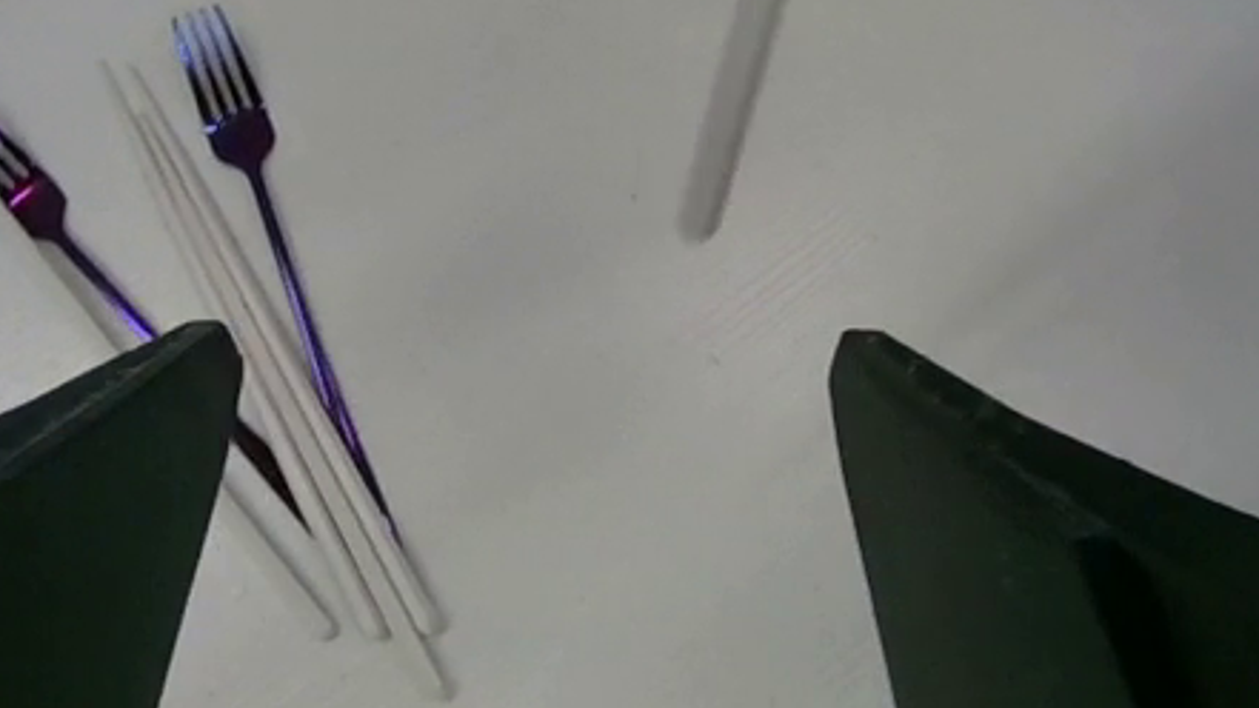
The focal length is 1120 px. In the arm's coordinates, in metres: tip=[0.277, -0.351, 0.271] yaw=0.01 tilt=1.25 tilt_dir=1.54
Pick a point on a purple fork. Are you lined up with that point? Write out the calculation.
Purple fork: pixel (226, 92)
Spot straight below the gripper: (460, 533)
Gap right in the image ≈ -0.093 m
Gap up in the image ≈ 0.157 m
Image right, in the arm's axes = (cos(yaw), sin(yaw)) = (cos(0.01), sin(0.01)) = (1.000, 0.010)
Image up, in the arm's axes = (-sin(yaw), cos(yaw)) = (-0.010, 1.000)
Move = gap right * image right + gap up * image up = -0.093 * (1.000, 0.010) + 0.157 * (-0.010, 1.000) = (-0.095, 0.156) m
Goal = tip + move = (0.277, -0.351) + (-0.095, 0.156) = (0.182, -0.195) m
Length of the move = sqrt((-0.095)^2 + 0.156^2) = 0.183 m
Lined up (within 0.02 m)? 0.183 >= 0.02, so no
